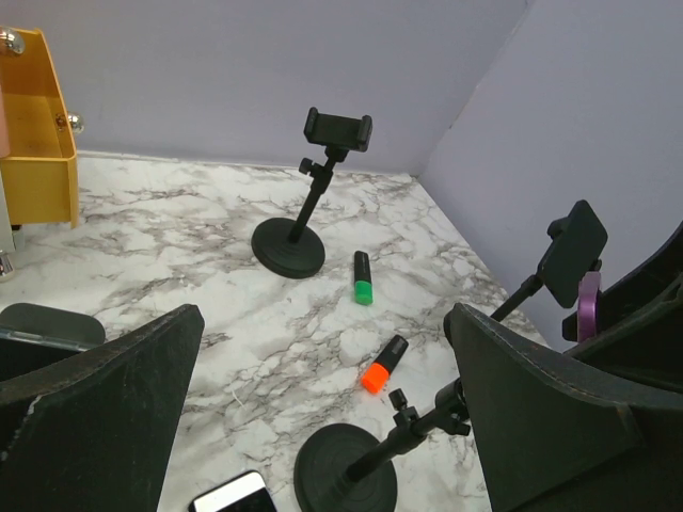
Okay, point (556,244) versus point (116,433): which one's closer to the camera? point (116,433)
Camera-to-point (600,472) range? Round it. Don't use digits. six centimetres
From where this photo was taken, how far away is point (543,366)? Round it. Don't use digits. nine centimetres
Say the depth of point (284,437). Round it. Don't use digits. forty-four centimetres
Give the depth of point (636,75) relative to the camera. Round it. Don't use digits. sixty-four centimetres
